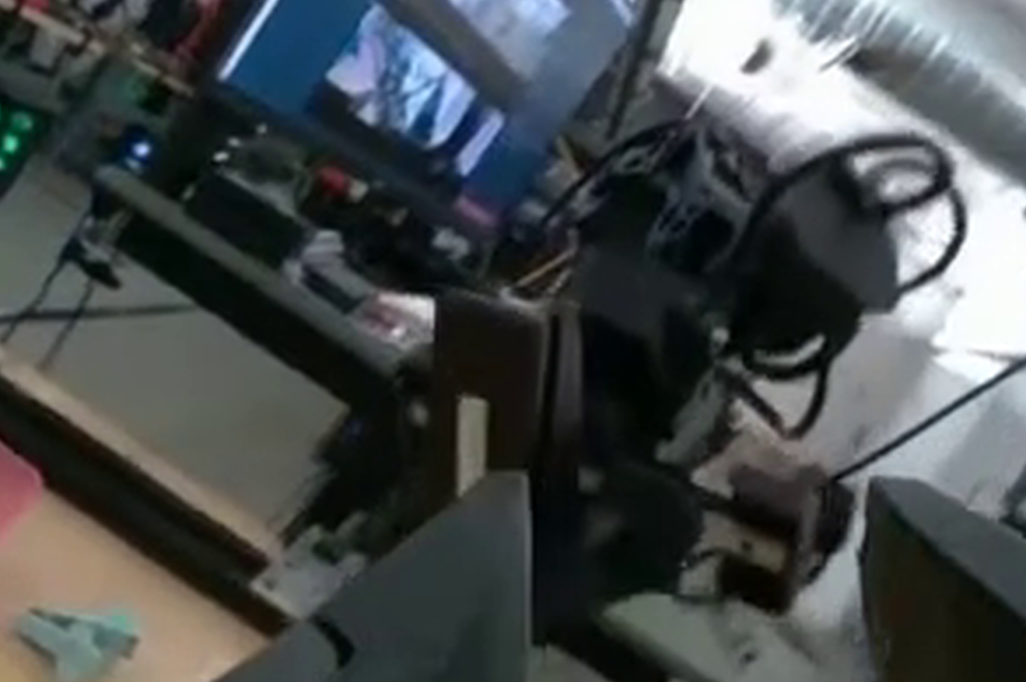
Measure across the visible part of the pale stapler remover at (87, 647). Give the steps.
Physical size ~ 5.2 cm
Edge pixels: (21, 642), (132, 652)
Apparent size = sqrt((132 - 21)**2 + (652 - 642)**2) = 111 px
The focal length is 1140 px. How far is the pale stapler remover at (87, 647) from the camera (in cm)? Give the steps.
Depth = focal length * physical size / apparent size = 1140 * 5.2 / 111 = 53.4 cm
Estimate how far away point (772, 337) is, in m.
0.47
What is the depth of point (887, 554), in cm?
9.8
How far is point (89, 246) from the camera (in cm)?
112.6
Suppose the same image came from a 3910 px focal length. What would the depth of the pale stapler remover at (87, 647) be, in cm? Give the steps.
Depth = focal length * physical size / apparent size = 3910 * 5.2 / 111 = 183.2 cm
